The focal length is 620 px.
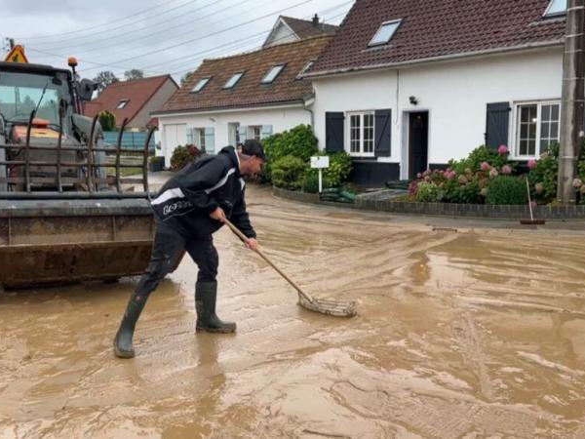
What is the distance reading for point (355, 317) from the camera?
5.75 metres

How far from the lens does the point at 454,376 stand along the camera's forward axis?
4332mm

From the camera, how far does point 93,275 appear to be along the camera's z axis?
6518mm

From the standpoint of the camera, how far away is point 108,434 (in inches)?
140

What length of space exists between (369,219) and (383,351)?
26.5 feet

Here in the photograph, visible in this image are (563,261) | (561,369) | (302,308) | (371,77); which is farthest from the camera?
(371,77)

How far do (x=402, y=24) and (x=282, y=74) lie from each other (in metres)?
6.17

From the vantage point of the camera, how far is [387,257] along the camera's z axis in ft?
28.2

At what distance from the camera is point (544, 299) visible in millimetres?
6289

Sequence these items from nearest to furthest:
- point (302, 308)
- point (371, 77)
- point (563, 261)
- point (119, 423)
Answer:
1. point (119, 423)
2. point (302, 308)
3. point (563, 261)
4. point (371, 77)

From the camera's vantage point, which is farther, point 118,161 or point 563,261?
point 563,261

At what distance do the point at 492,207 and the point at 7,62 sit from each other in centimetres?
891

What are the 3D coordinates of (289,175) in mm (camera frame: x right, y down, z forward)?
(-98, -1288, 18097)

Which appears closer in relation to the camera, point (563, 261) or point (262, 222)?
point (563, 261)

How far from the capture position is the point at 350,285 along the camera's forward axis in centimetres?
704

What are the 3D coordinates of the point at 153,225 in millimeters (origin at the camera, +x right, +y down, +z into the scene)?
(-1456, 66, 6552)

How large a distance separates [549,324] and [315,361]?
2253 mm

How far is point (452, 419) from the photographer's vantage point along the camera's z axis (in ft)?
12.1

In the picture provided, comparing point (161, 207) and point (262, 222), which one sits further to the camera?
point (262, 222)

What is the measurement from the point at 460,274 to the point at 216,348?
3.61 m

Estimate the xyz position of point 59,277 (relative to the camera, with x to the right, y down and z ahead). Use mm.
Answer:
(-2355, 588, 6346)

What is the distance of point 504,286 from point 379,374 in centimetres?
301

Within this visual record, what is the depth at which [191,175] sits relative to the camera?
493cm
